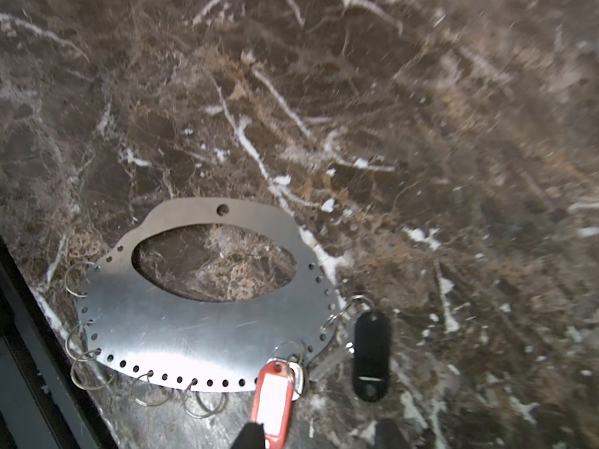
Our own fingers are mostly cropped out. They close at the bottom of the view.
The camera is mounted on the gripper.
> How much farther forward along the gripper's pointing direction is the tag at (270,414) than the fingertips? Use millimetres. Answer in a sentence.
The forward distance from the fingertips along the tool axis to the tag at (270,414) is 65 millimetres.
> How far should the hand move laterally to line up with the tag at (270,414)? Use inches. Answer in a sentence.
For the fingers to line up with the tag at (270,414), the hand should shift 1.1 inches to the left.
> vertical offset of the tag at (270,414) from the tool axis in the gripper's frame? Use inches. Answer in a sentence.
The gripper's vertical error to the tag at (270,414), expressed in its own frame, is 2.7 inches down.
